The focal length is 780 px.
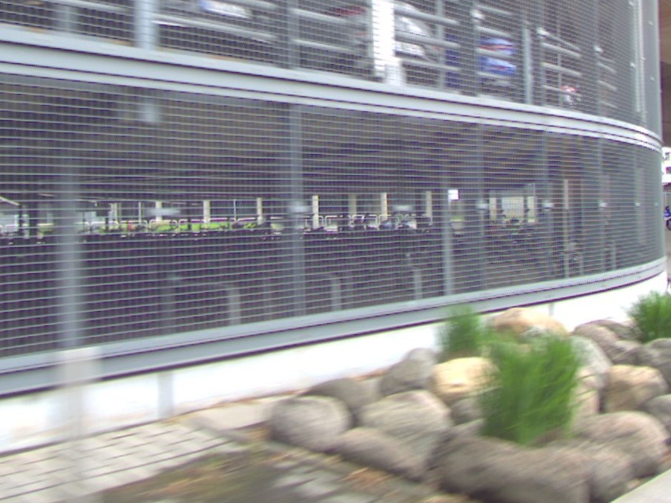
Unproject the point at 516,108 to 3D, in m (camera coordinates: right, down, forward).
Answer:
(1.79, -1.39, 8.12)

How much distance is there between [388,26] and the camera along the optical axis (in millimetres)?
6797

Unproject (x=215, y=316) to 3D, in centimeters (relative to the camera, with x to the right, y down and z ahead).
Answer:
(-174, 89, 1120)

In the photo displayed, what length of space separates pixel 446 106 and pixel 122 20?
347 cm

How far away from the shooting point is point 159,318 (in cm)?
1110

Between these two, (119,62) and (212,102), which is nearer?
(119,62)

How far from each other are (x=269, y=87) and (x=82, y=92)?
135cm

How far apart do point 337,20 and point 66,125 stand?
250 cm

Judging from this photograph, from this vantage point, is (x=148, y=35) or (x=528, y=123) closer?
(x=148, y=35)

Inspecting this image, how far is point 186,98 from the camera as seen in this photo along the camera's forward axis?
17.7 ft

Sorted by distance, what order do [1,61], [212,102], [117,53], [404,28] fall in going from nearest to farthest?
[1,61], [117,53], [212,102], [404,28]

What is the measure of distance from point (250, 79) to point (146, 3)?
0.92 metres

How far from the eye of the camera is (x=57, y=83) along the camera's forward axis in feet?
15.2

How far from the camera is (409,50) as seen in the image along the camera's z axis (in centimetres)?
723

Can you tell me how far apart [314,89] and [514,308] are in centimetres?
302

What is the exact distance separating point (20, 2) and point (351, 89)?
2.63m

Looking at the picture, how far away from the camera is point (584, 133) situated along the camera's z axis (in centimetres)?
974

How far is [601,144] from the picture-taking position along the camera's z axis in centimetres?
968

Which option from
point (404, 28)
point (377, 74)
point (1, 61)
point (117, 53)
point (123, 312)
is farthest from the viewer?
point (123, 312)

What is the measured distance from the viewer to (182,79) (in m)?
5.03

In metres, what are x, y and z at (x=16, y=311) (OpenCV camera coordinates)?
(-4.98, 0.92, 11.82)

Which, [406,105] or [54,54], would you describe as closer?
[54,54]

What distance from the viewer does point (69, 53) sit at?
4466 millimetres
